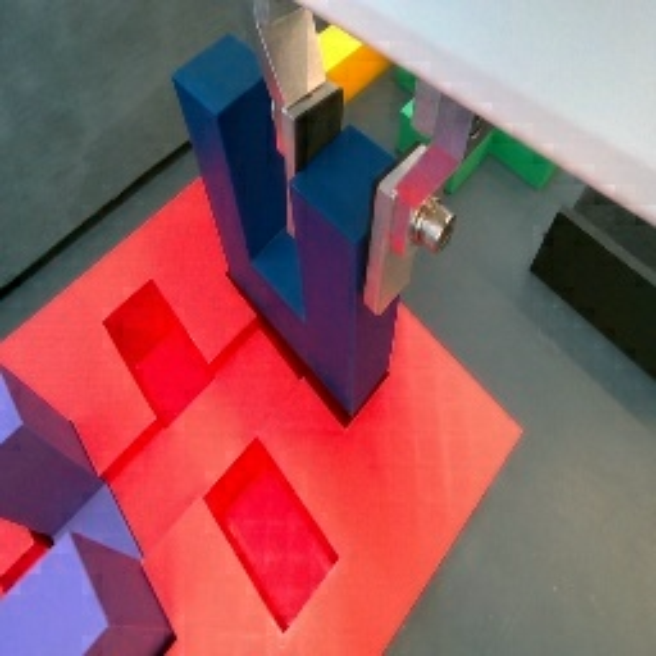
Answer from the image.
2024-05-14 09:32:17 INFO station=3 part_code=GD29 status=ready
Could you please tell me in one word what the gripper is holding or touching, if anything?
Block
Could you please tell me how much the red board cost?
I'm sorry, but the price of the red board can't be told from this photo.
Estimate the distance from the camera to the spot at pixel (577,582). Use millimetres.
about 221 mm
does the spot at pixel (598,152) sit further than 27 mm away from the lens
yes
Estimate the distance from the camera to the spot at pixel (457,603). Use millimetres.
about 220 mm
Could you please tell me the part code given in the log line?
The part code is GD29.
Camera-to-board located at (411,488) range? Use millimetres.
about 192 mm
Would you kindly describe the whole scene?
A gripper has its fingers around one arm of a blue U-shaped block, which is at a slot in a red board with rectangular recesses. A purple piece is on the board at the lower left, and yellow and green pieces are in the background. The surface around the board is grey.
